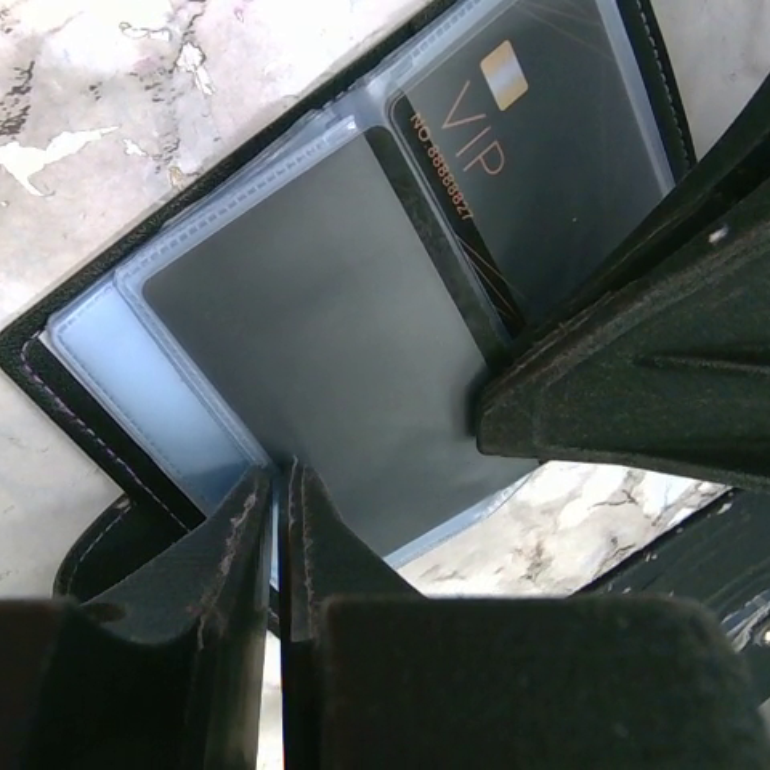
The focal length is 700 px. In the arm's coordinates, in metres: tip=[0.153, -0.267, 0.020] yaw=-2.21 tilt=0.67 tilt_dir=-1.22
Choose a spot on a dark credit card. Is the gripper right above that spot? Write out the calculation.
Dark credit card: at (518, 129)
Going straight down, the gripper lands at: (263, 462)
Gap right in the picture ≈ 0.054 m
Gap up in the picture ≈ 0.072 m
Picture right, in the arm's axes = (cos(yaw), sin(yaw)) = (cos(-2.21), sin(-2.21)) = (-0.597, -0.803)
Picture up, in the arm's axes = (-sin(yaw), cos(yaw)) = (0.803, -0.597)
Move = gap right * picture right + gap up * picture up = 0.054 * (-0.597, -0.803) + 0.072 * (0.803, -0.597) = (0.026, -0.086) m
Target = tip + move = (0.153, -0.267) + (0.026, -0.086) = (0.179, -0.353) m
Distance to move = sqrt(0.026^2 + (-0.086)^2) = 0.090 m
Lined up (within 0.02 m)? 0.090 >= 0.02, so no
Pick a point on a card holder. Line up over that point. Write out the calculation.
Card holder: at (121, 313)
Going straight down, the gripper lands at: (263, 462)
Gap right in the picture ≈ -0.029 m
Gap up in the picture ≈ 0.038 m
Picture right, in the arm's axes = (cos(yaw), sin(yaw)) = (cos(-2.21), sin(-2.21)) = (-0.597, -0.803)
Picture up, in the arm's axes = (-sin(yaw), cos(yaw)) = (0.803, -0.597)
Move = gap right * picture right + gap up * picture up = -0.029 * (-0.597, -0.803) + 0.038 * (0.803, -0.597) = (0.048, 0.001) m
Target = tip + move = (0.153, -0.267) + (0.048, 0.001) = (0.201, -0.266) m
Distance to move = sqrt(0.048^2 + 0.001^2) = 0.048 m
Already lined up (within 0.02 m)? 0.048 >= 0.02, so no
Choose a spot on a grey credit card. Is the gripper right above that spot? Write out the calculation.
Grey credit card: at (305, 308)
Going straight down, the gripper lands at: (263, 462)
Gap right in the picture ≈ 0.005 m
Gap up in the picture ≈ 0.037 m
Picture right, in the arm's axes = (cos(yaw), sin(yaw)) = (cos(-2.21), sin(-2.21)) = (-0.597, -0.803)
Picture up, in the arm's axes = (-sin(yaw), cos(yaw)) = (0.803, -0.597)
Move = gap right * picture right + gap up * picture up = 0.005 * (-0.597, -0.803) + 0.037 * (0.803, -0.597) = (0.027, -0.026) m
Target = tip + move = (0.153, -0.267) + (0.027, -0.026) = (0.180, -0.293) m
Distance to move = sqrt(0.027^2 + (-0.026)^2) = 0.037 m
Lined up (within 0.02 m)? 0.037 >= 0.02, so no
